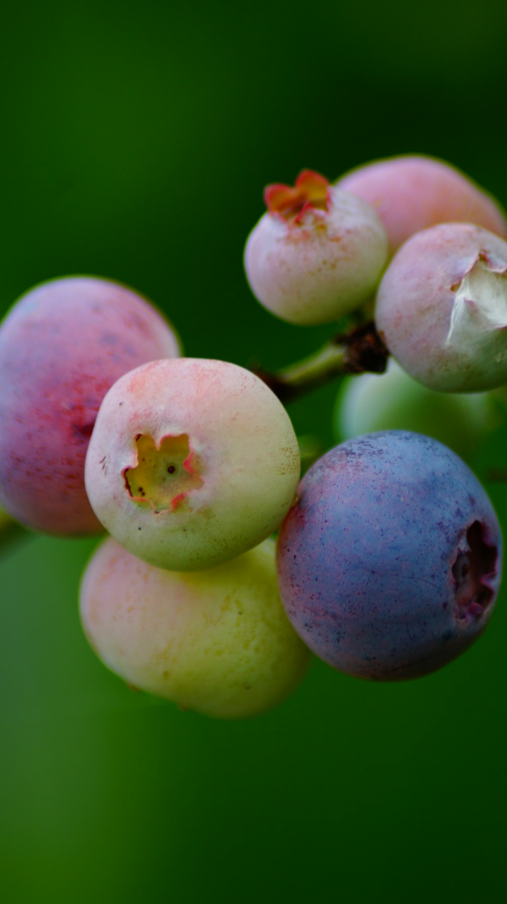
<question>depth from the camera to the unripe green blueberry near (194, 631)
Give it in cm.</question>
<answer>7 cm</answer>
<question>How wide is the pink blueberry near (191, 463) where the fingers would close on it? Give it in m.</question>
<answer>0.01 m</answer>
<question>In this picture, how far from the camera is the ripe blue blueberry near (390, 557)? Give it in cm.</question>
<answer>6 cm</answer>
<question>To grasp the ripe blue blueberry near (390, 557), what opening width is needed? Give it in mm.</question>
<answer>14 mm</answer>
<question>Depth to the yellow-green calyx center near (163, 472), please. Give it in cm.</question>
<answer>6 cm</answer>
